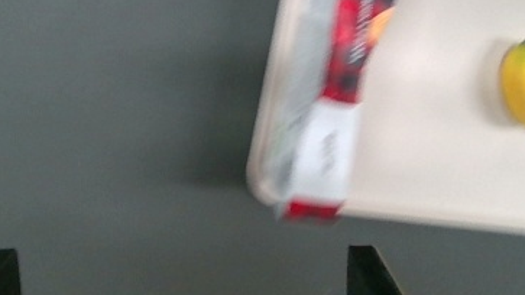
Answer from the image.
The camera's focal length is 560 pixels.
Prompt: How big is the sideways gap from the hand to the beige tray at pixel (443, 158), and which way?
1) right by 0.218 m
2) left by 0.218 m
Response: 1)

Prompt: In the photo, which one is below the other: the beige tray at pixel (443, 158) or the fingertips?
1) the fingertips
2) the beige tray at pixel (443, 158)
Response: 1)

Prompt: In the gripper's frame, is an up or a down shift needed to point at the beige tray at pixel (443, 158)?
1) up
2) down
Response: 2)

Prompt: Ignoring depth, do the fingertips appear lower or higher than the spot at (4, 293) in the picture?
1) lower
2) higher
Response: 2)

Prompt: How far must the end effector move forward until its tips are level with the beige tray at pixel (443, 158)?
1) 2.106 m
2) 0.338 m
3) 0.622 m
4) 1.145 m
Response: 2)

